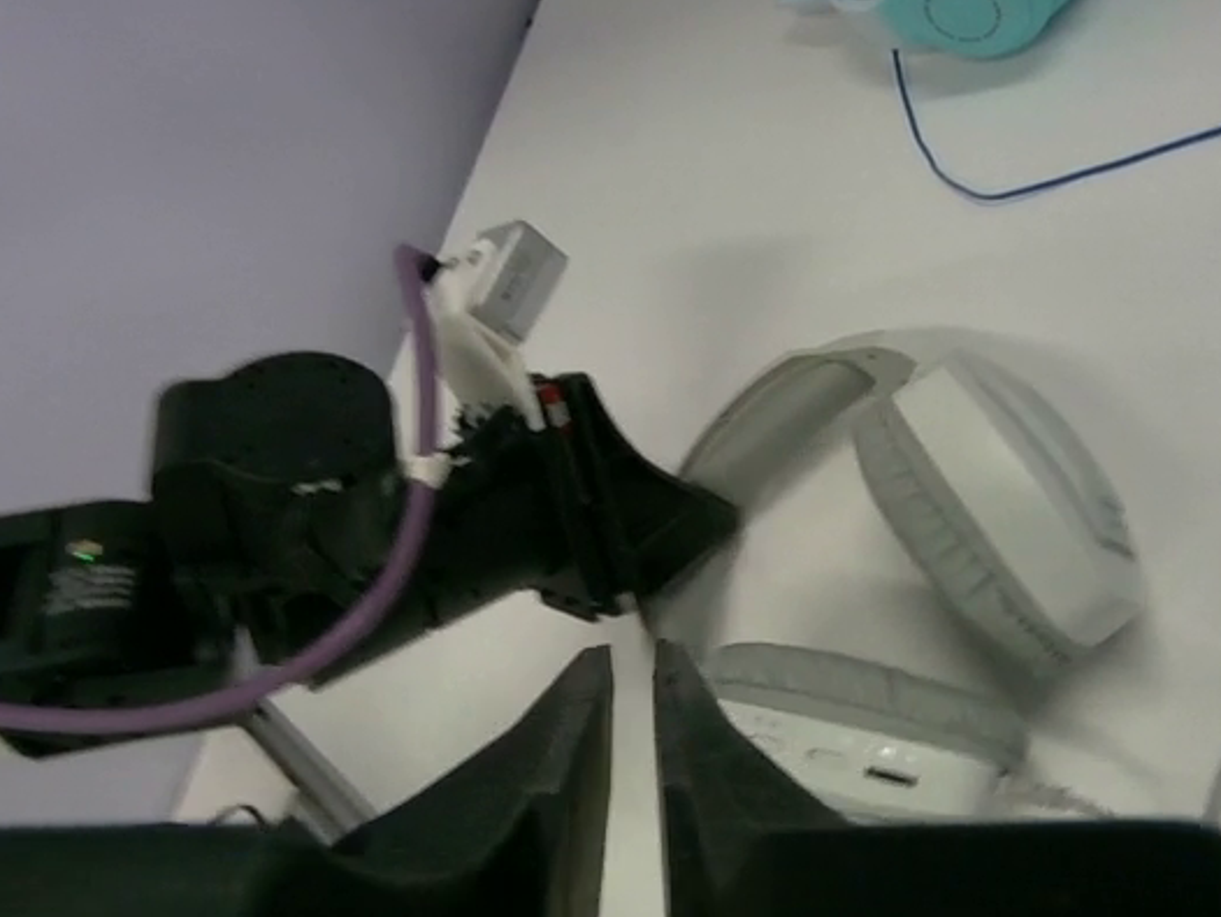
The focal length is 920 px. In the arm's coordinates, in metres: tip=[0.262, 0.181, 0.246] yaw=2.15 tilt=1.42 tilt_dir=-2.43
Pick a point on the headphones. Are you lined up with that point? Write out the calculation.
Headphones: pixel (983, 479)
Spot straight below the gripper: (1115, 843)
Error right in the picture ≈ 0.014 m, after correcting for the viewing angle (in raw pixels, the point is left of the landing spot)
Error up in the picture ≈ 0.090 m
Picture right, in the arm's axes = (cos(yaw), sin(yaw)) = (cos(2.15), sin(2.15)) = (-0.547, 0.837)
Picture up, in the arm's axes = (-sin(yaw), cos(yaw)) = (-0.837, -0.547)
Move = error right * picture right + error up * picture up = 0.014 * (-0.547, 0.837) + 0.090 * (-0.837, -0.547) = (-0.083, -0.038) m
Goal = tip + move = (0.262, 0.181) + (-0.083, -0.038) = (0.179, 0.143) m
Distance to move = sqrt((-0.083)^2 + (-0.038)^2) = 0.091 m
Lined up (within 0.02 m)? 0.091 >= 0.02, so no
